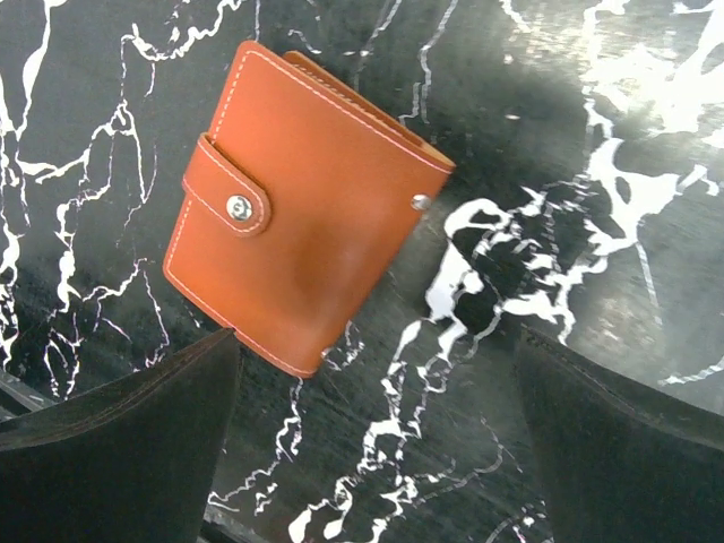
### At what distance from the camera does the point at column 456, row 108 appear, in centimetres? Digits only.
16.3

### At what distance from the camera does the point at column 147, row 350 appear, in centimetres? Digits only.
24.3

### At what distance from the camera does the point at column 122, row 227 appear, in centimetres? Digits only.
22.3

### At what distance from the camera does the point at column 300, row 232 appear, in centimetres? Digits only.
17.9

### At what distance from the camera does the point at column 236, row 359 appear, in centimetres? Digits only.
14.6

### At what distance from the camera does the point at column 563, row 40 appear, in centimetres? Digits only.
14.8

